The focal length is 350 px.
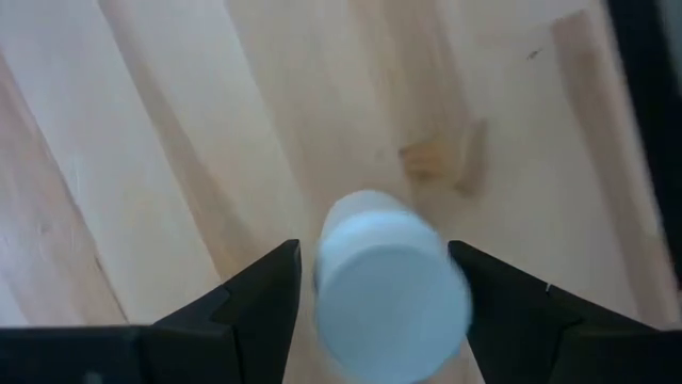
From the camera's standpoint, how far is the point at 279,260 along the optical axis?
8.8 centimetres

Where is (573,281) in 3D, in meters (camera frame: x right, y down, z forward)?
(0.084, 0.031, 0.126)

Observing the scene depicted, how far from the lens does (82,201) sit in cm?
12.0

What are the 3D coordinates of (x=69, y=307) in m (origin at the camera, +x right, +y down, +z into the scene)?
(-0.099, 0.041, 0.124)

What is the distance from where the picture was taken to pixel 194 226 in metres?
0.121

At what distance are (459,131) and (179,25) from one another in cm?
10.0

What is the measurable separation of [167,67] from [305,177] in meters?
0.059

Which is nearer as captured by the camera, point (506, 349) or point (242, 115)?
point (506, 349)

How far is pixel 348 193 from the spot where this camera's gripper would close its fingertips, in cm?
2.4

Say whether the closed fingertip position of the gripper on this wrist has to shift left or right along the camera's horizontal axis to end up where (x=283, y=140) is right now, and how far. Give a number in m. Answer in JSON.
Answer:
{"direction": "left", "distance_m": 0.031}

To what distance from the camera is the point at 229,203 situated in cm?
12.0

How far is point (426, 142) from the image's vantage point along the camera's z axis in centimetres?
11.9

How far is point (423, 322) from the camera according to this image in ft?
0.243

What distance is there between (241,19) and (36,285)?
4.67 inches

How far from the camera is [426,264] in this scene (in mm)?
72

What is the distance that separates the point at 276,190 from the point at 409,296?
0.211ft

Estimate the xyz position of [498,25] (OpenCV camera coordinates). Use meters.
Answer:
(0.051, -0.057, 0.114)

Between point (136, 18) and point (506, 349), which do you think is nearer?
point (506, 349)

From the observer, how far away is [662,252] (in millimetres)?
125

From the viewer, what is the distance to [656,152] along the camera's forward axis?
0.120 meters

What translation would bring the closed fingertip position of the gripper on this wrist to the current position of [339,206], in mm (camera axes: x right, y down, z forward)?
(-12, -15, 8)

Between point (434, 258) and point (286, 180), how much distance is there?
0.064 meters
